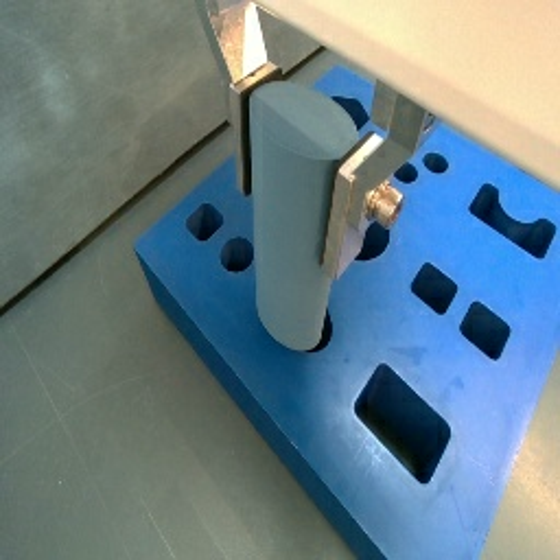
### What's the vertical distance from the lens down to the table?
224 millimeters.

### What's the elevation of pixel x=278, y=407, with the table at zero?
50 millimeters.

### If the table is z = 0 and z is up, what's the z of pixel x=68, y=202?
25 millimeters.

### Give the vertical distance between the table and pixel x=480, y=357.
50 millimeters.

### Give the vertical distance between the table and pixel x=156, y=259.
50 millimeters.

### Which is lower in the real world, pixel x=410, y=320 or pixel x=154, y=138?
Pixel x=154, y=138.

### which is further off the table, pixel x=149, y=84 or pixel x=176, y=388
Pixel x=149, y=84.

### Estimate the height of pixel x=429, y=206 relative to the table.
50 millimeters.

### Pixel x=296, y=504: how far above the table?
0 millimeters.

